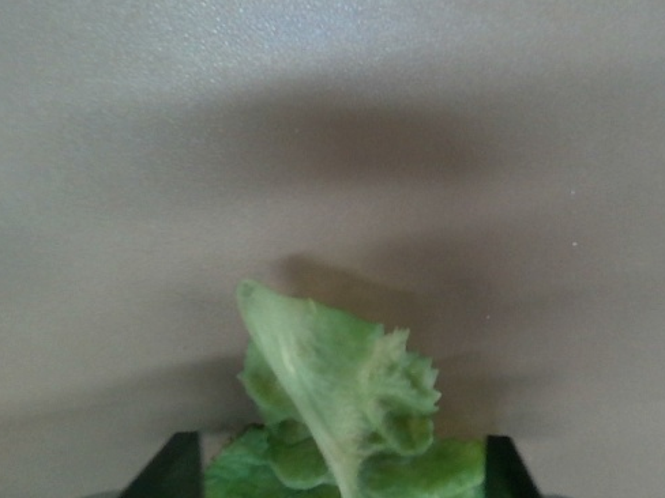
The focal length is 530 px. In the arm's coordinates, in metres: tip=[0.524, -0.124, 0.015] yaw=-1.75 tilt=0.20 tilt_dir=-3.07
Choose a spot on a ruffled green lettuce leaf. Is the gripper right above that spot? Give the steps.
Ruffled green lettuce leaf: at (339, 396)
Going straight down, the gripper lands at: (347, 452)
Gap right in the picture ~ -0.001 m
Gap up in the picture ~ 0.023 m
Picture right, in the arm's axes = (cos(yaw), sin(yaw)) = (cos(-1.75), sin(-1.75)) = (-0.178, -0.984)
Picture up, in the arm's axes = (-sin(yaw), cos(yaw)) = (0.984, -0.178)
Move = gap right * picture right + gap up * picture up = -0.001 * (-0.178, -0.984) + 0.023 * (0.984, -0.178) = (0.023, -0.003) m
New position = tip + move = (0.524, -0.124) + (0.023, -0.003) = (0.547, -0.127) m
Distance to move = sqrt(0.023**2 + (-0.003)**2) = 0.023 m
Lined up (within 0.02 m)? 0.023 >= 0.02, so no
